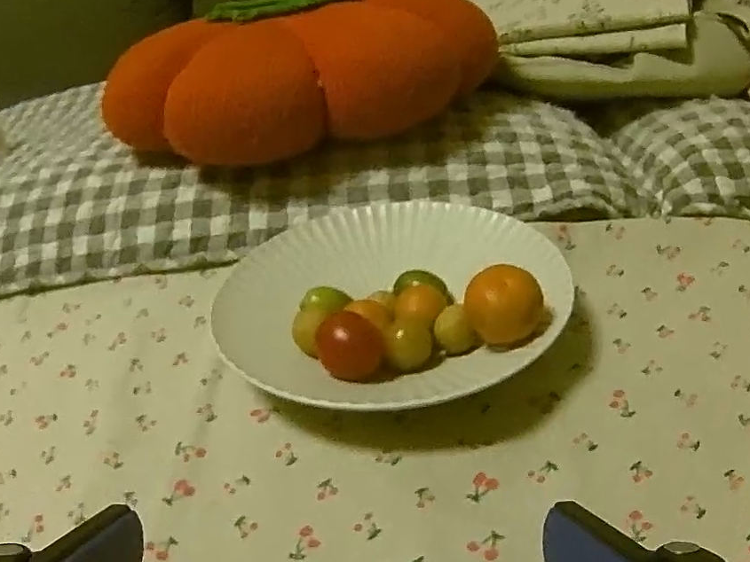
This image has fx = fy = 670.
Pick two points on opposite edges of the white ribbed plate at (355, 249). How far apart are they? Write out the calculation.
True size ≈ 20.8 cm
Opposite edges: (211, 319), (573, 293)
Apparent size = sqrt((573 - 211)^2 + (319 - 293)^2) = 363 px
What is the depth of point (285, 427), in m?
0.356
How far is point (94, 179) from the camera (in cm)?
54.1
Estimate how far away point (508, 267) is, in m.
0.336
